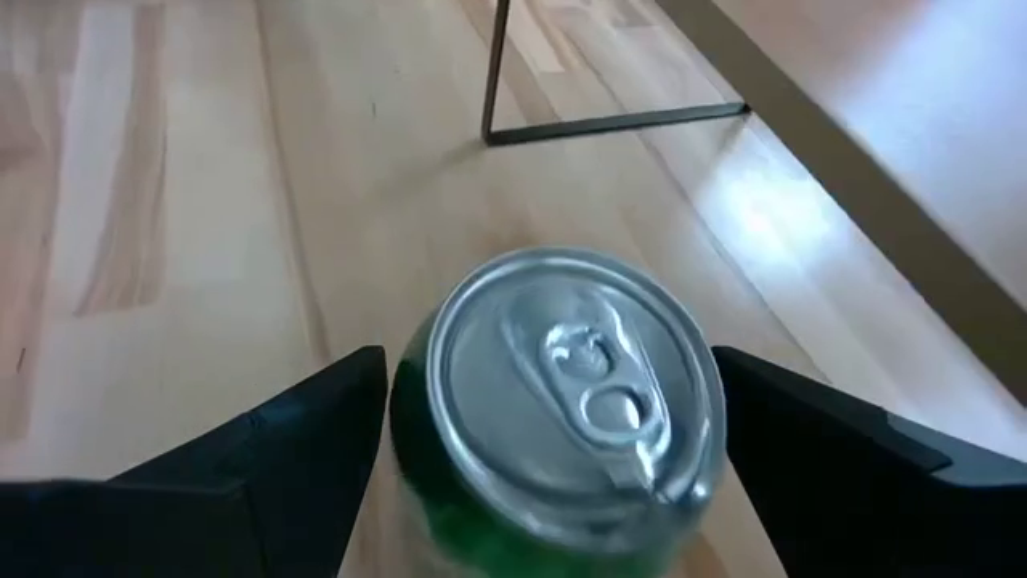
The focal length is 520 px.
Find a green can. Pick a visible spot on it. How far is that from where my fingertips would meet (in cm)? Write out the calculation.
Where the fingertips would meet: pixel (560, 373), depth ≈ 10.9 cm
Green can: pixel (552, 400), depth ≈ 8.4 cm
Ahead = object depth - fingertip depth = 8.4 - 10.9 = -2.5 cm
Right of the fingertips ≈ -0.4 cm
Down from the fingertips ≈ 0.0 cm
Distance = sqrt(ahead^2 + right^2 + down^2) = sqrt((-2.5)^2 + (-0.4)^2 + 0.0^2) = 2.5 cm
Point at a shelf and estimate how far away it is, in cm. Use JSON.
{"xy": [899, 209], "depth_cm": 9.8}
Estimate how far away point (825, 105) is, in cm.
10.9
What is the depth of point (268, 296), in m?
0.22
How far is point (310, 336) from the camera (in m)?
0.22
